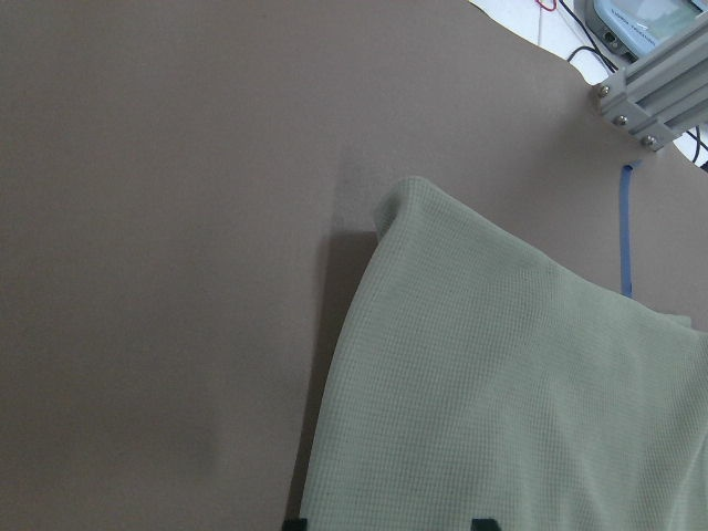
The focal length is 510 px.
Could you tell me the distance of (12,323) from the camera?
0.174m

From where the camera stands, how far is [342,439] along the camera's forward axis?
0.699 ft

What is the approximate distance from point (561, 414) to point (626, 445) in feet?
0.170

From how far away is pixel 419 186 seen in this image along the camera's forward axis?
230 millimetres

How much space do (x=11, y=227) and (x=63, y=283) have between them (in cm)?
2.7

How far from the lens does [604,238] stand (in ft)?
1.152

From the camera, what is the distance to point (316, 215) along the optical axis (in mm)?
248

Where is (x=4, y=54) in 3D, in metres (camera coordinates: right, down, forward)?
(-0.138, -0.085, 0.202)

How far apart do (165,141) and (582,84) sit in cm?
32.4

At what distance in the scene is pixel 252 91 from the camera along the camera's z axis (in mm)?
253

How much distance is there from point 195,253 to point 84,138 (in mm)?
63

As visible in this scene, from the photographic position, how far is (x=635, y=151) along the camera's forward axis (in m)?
0.403

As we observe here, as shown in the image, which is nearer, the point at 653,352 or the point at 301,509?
the point at 301,509

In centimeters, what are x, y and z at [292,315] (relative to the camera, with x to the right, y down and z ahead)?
(-2.7, 2.1, 22.5)

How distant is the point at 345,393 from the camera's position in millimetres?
218

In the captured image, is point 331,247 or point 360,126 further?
point 360,126

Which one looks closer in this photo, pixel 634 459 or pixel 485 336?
pixel 485 336

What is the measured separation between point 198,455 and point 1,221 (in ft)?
0.359

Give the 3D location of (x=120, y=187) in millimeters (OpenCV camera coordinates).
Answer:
(-94, -33, 207)

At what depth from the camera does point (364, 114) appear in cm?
28.3

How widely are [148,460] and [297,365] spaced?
0.066 m

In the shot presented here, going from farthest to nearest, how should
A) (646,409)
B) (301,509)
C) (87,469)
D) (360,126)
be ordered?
(646,409) → (360,126) → (301,509) → (87,469)

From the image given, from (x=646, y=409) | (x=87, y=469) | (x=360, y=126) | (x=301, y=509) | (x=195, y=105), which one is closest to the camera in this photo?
(x=87, y=469)
